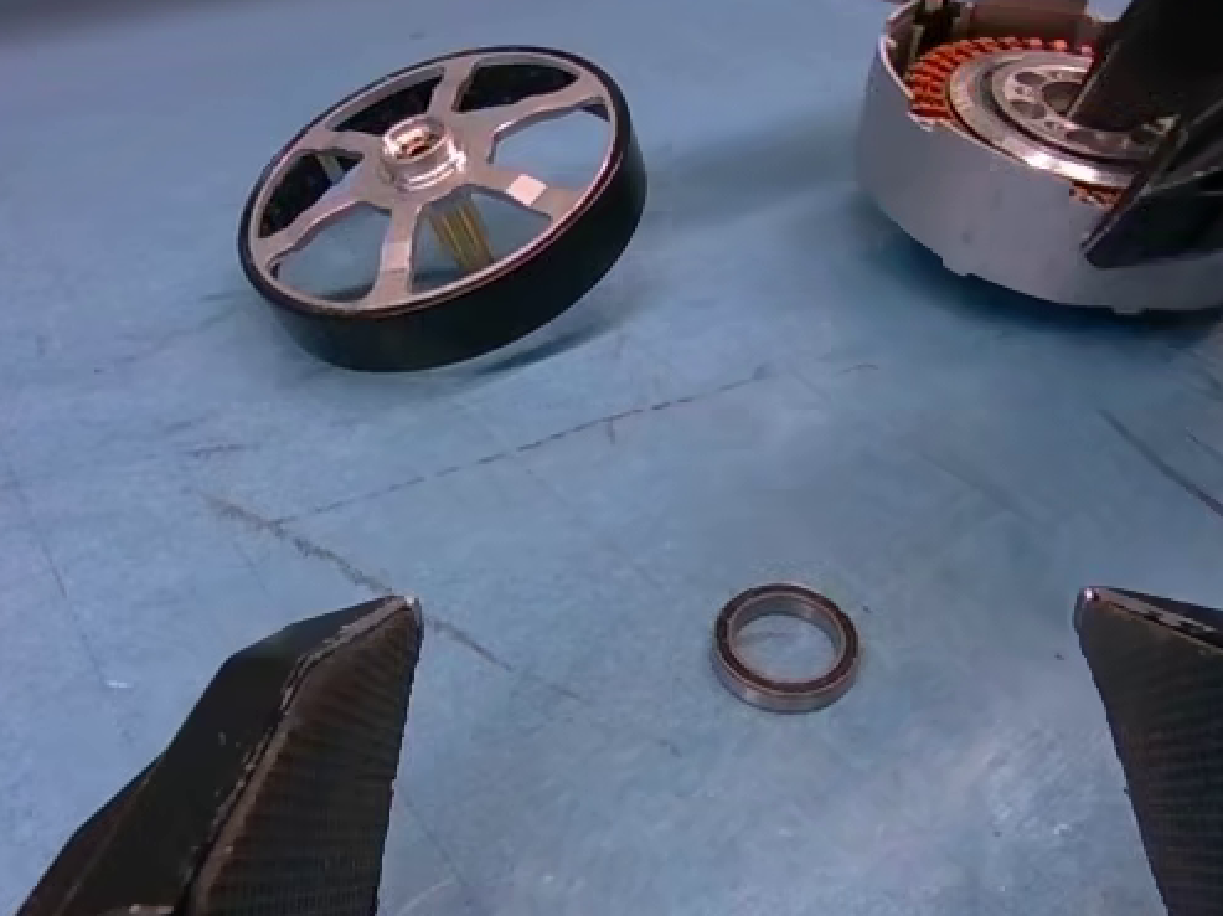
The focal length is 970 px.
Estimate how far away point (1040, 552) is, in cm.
15.1
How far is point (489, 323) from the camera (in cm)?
18.2
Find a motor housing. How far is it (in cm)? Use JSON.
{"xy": [1033, 167], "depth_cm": 17.2}
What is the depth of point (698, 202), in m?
0.243
